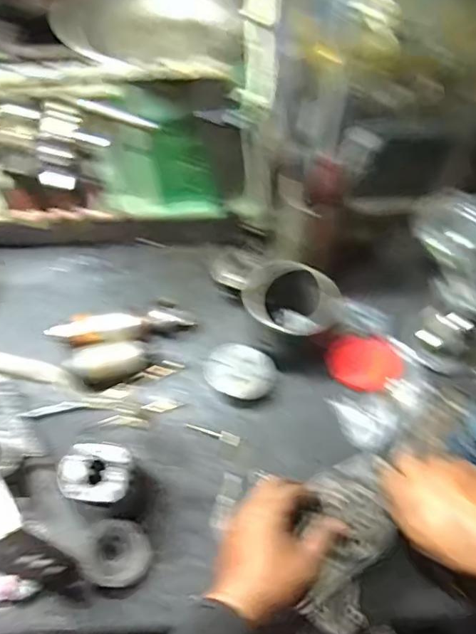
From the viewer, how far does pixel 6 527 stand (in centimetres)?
41.6

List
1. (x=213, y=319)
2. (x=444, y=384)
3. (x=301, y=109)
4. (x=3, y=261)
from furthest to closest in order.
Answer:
1. (x=3, y=261)
2. (x=213, y=319)
3. (x=444, y=384)
4. (x=301, y=109)

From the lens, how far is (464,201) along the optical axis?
84.7 centimetres

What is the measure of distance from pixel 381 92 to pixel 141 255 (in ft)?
1.486

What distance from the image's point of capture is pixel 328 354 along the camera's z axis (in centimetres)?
76.3

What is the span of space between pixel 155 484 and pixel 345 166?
1.545ft

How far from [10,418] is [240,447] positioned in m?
0.306

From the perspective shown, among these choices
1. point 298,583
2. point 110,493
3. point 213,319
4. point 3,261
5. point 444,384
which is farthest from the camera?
point 3,261

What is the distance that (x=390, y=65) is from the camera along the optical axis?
75.7 cm

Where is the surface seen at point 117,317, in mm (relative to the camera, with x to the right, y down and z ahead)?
(-171, 8, 770)

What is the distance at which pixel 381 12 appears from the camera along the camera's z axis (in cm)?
72.4

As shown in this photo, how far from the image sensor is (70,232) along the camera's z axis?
2.873 ft

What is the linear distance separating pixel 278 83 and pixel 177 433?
0.450 meters

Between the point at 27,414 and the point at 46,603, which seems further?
the point at 27,414

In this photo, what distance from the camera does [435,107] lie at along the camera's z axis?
0.836 metres

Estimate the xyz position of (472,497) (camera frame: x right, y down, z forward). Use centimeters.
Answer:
(20.9, 16.4, 46.3)

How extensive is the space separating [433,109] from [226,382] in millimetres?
517

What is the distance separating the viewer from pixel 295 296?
0.803 m

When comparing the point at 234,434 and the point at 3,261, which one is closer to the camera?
the point at 234,434

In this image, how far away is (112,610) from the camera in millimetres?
608

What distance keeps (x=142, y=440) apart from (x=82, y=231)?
35.1 centimetres

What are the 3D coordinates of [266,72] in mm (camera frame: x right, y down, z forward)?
(32, -265, 633)

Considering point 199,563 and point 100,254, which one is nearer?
point 199,563
